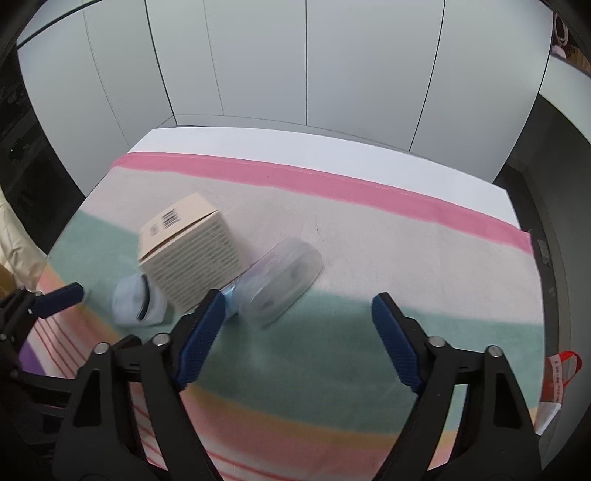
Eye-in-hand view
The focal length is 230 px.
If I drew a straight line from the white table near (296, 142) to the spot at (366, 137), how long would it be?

Roughly 77.2 centimetres.

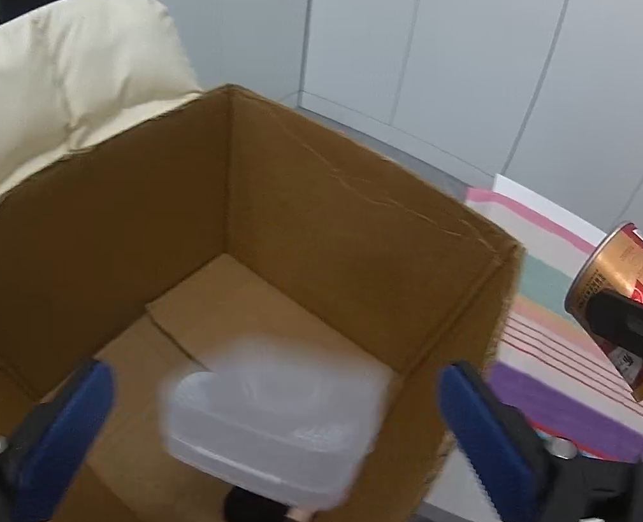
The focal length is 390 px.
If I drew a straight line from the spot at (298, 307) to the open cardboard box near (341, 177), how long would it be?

Roughly 17.8 centimetres.

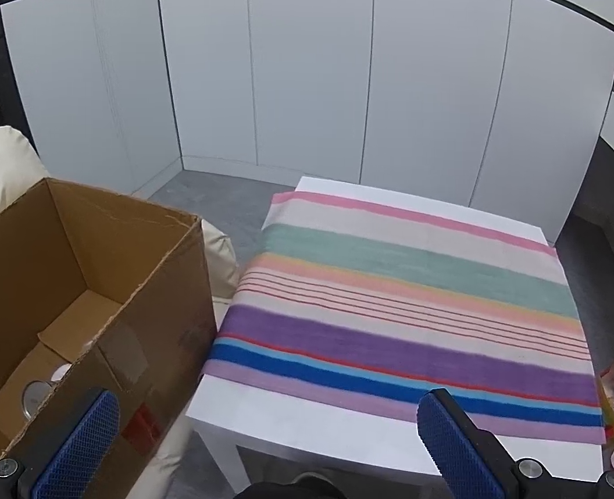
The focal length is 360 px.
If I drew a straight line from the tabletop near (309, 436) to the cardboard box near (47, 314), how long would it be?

Roughly 42.6 centimetres.

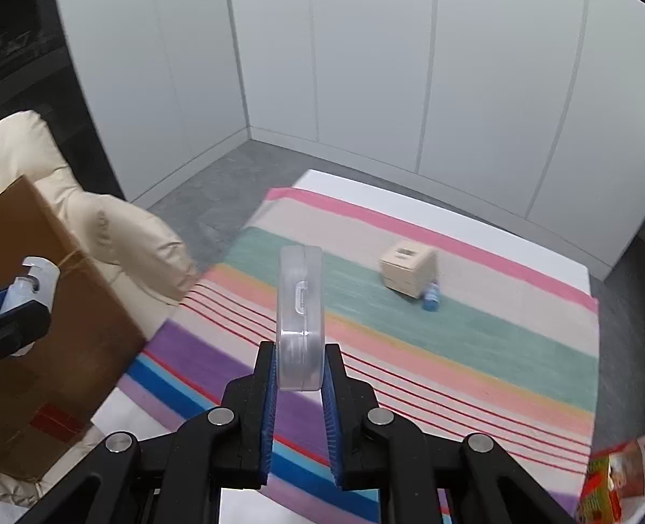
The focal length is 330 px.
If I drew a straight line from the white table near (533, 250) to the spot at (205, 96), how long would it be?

Roughly 137.1 centimetres.

